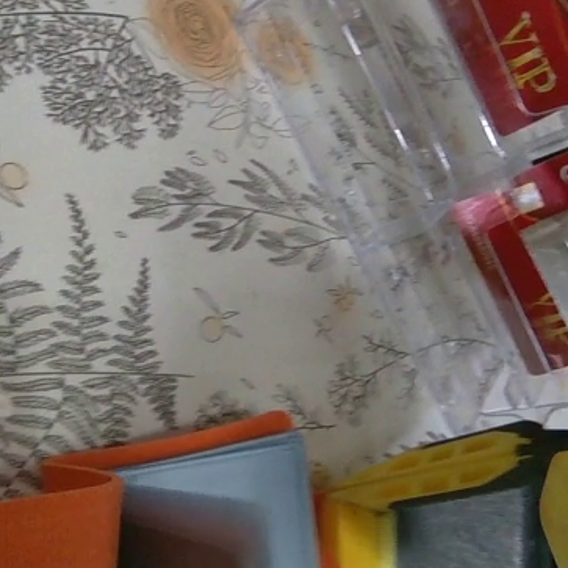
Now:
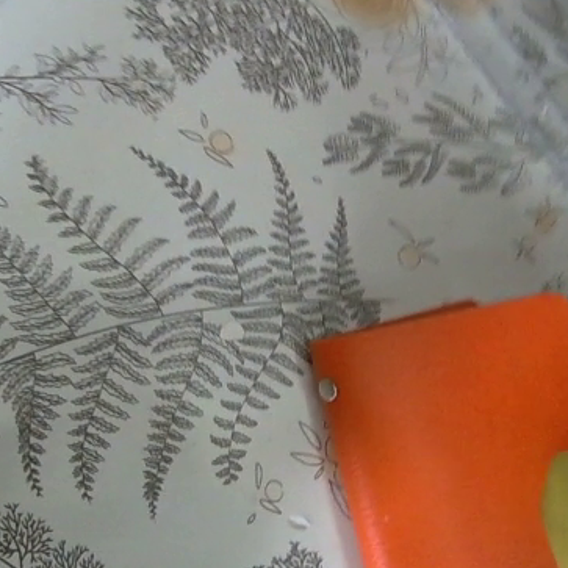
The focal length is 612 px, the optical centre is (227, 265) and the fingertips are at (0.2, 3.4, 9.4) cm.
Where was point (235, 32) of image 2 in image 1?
[45, 52]
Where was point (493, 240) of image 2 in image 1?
[296, 316]
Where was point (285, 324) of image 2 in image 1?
[65, 400]
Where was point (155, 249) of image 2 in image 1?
out of view
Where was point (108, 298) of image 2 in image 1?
out of view
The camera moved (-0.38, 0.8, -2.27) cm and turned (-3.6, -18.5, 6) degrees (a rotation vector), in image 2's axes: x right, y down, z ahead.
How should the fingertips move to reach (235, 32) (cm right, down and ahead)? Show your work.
In image 1: (45, 52)
Lens distortion: small, but there's too little parallax to triangulate reliably
Estimated depth ≈ 19.8 cm
Right of the camera = (x − centre x) × depth ÷ focal length = (235 − 227) × 19.8 ÷ 612 = 0.3 cm
Down from the camera = (y − centre y) × depth ÷ focal length = (32 − 265) × 19.8 ÷ 612 = -7.5 cm
Offset = (right, down, depth) − fingertips = (0.3, -7.5, 19.8) − (0.2, 3.4, 9.4) = (0.1, -10.9, 10.4) cm
Would the fingertips close on that exact spot? no
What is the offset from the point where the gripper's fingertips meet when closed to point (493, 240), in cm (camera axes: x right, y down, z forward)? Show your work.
In image 1: (296, 316)
Lens distortion: small, but there's too little parallax to triangulate reliably
Estimated depth ≈ 21.7 cm
Right of the camera = (x − centre x) × depth ÷ focal length = (493 − 227) × 21.7 ÷ 612 = 9.4 cm
Down from the camera = (y − centre y) × depth ÷ focal length = (240 − 265) × 21.7 ÷ 612 = -0.9 cm
Offset = (right, down, depth) − fingertips = (9.4, -0.9, 21.7) − (0.2, 3.4, 9.4) = (9.2, -4.3, 12.3) cm
Would the fingertips close on that exact spot? no
